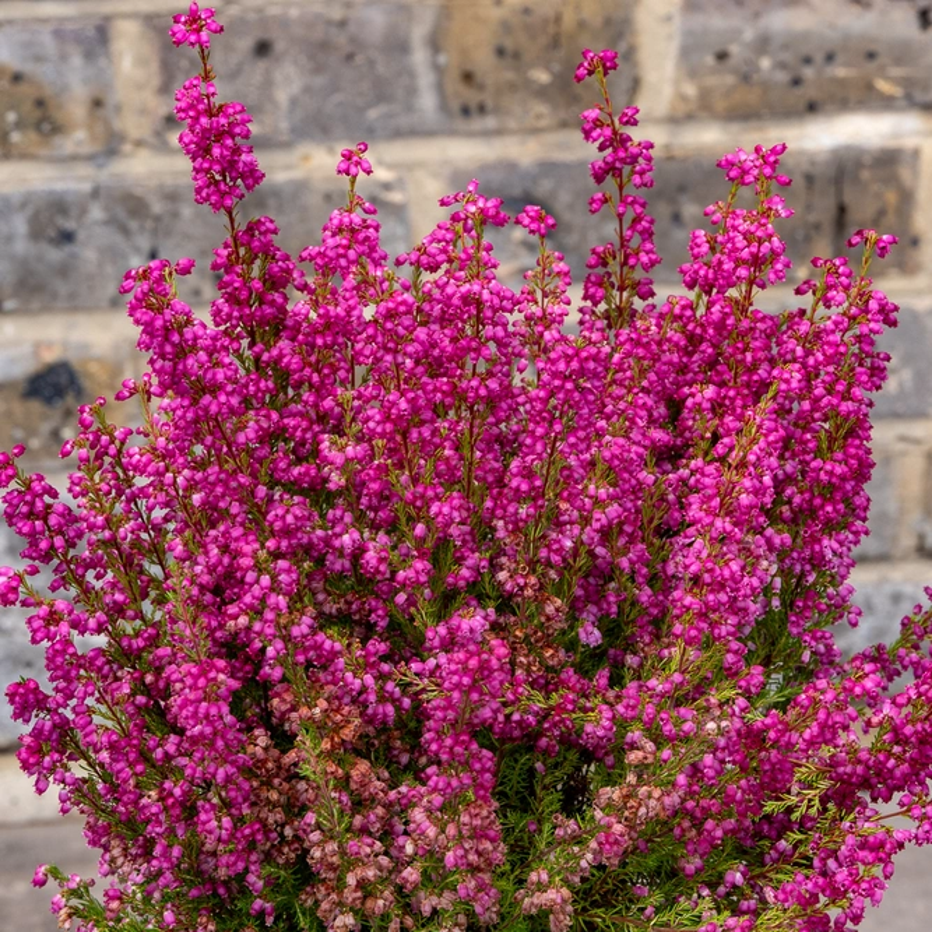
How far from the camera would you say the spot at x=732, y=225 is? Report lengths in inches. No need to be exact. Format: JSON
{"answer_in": 24}
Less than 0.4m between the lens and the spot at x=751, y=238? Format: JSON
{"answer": false}
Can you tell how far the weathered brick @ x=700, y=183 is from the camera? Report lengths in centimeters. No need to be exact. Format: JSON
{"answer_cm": 86}
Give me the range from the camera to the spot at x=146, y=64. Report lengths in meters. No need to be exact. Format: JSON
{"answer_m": 0.85}
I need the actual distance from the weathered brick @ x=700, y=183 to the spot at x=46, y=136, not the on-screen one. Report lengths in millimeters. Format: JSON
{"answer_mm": 306}
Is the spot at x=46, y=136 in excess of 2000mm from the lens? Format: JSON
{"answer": false}
